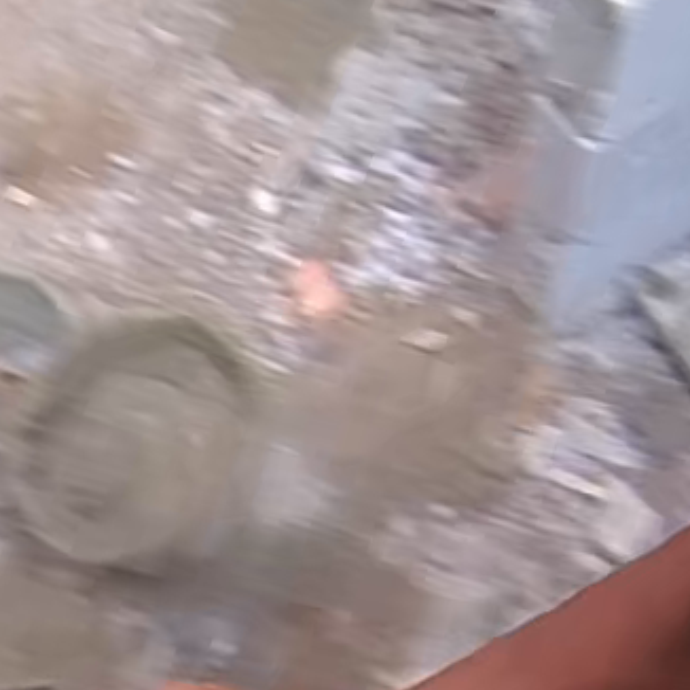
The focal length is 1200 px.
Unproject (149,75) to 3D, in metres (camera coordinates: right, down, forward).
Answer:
(-0.283, -0.391, 1.744)

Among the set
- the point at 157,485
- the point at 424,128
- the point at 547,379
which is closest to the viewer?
the point at 157,485

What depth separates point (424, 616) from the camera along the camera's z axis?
1411 mm

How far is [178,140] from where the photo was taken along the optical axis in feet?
5.57

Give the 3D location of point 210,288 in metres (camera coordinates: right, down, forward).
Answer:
(-0.176, -0.074, 1.584)

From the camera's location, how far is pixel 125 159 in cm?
168.7

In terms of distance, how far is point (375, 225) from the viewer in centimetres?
161.0

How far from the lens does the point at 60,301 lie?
4.788ft

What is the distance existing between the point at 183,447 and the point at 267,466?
0.342 ft

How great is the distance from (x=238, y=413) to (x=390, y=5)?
2.304 feet

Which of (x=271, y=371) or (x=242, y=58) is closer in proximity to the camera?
(x=271, y=371)

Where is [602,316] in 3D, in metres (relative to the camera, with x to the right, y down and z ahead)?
(0.334, -0.037, 1.549)

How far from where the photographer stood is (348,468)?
1451 millimetres

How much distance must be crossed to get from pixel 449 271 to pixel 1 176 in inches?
24.81

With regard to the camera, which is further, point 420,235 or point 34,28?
point 34,28

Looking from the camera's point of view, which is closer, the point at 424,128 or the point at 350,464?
the point at 350,464

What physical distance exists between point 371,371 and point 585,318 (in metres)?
0.29

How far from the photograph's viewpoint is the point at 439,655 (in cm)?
139.8

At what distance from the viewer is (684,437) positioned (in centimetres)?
147.3

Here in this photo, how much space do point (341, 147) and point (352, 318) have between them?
0.26m

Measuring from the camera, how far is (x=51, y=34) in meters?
1.76

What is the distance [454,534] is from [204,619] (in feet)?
1.02

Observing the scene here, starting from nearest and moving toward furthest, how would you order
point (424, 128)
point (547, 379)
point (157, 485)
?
point (157, 485)
point (547, 379)
point (424, 128)
